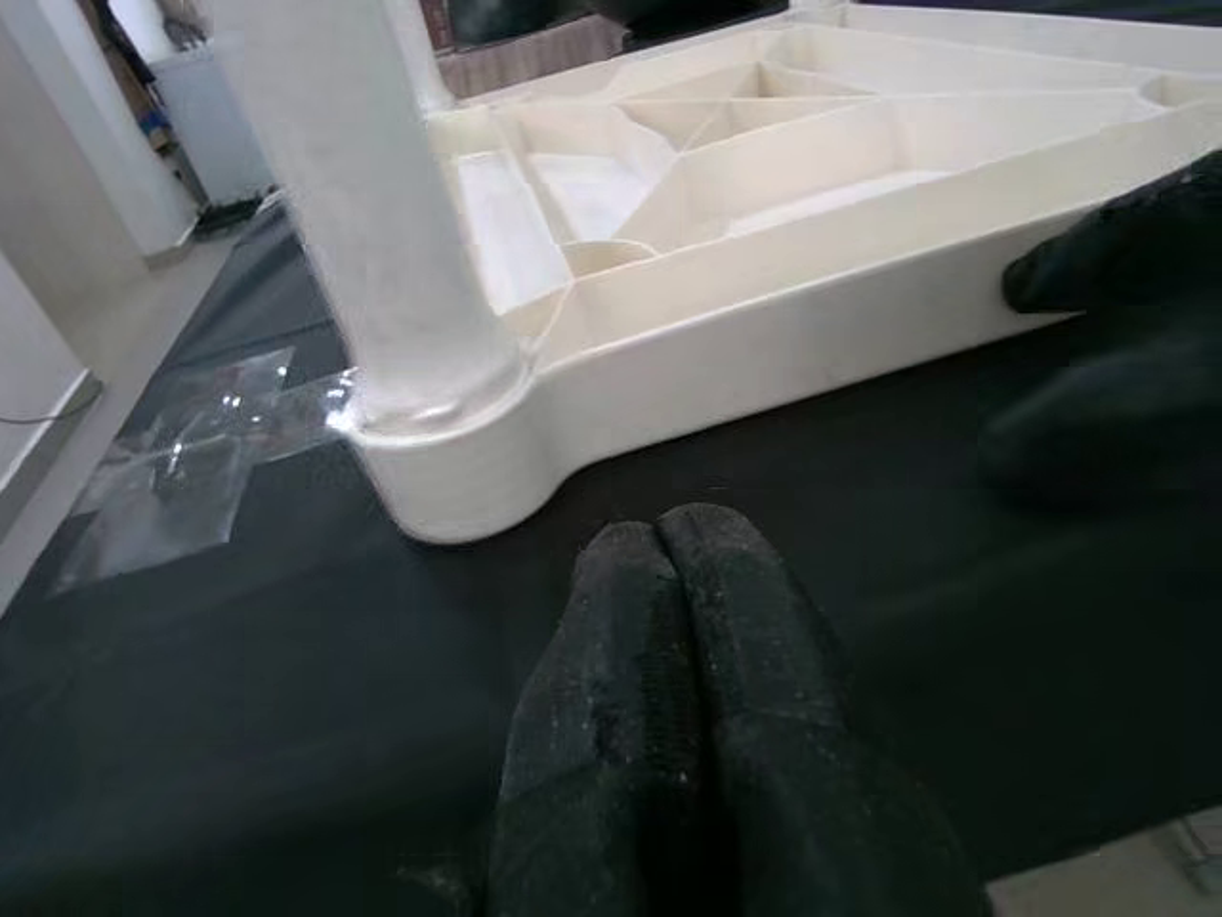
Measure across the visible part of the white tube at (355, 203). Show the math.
True size ≈ 3.2 cm
Edge pixels: (298, 226), (440, 170)
Size in pixels = √((440 - 298)² + (226 - 170)²) = 153 px
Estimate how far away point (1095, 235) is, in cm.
17.8
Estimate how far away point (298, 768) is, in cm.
17.3
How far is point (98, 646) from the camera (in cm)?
22.0
